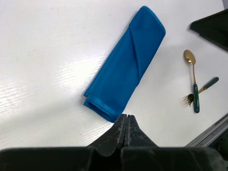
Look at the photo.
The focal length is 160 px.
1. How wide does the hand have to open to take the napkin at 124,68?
Probably around 8.3 cm.
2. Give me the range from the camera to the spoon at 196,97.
Estimated at 45.9 cm.
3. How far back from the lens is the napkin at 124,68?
I'd say 32.6 cm.
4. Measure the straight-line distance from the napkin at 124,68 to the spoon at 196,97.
Approximately 24.3 cm.
